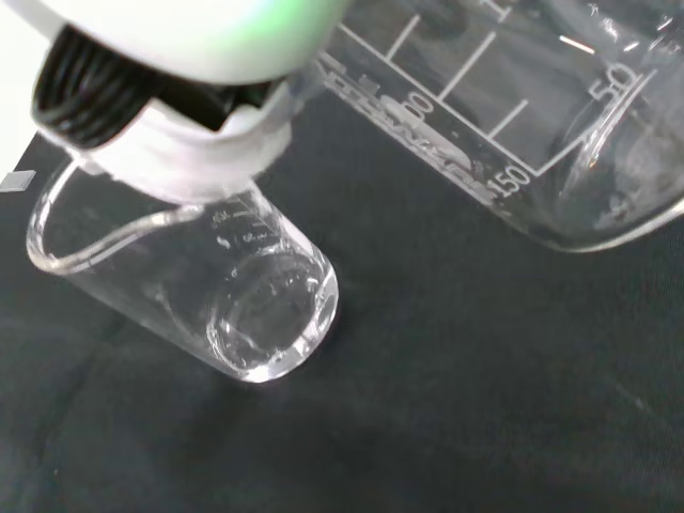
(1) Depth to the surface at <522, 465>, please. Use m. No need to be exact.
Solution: 0.19 m
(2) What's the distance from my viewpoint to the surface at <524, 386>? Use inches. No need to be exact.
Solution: 8 in
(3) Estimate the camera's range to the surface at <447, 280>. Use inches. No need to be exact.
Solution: 9 in
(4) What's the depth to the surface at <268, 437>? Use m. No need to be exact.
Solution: 0.24 m
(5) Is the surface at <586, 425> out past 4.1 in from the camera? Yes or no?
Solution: yes
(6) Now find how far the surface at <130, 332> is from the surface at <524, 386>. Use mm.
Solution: 200 mm
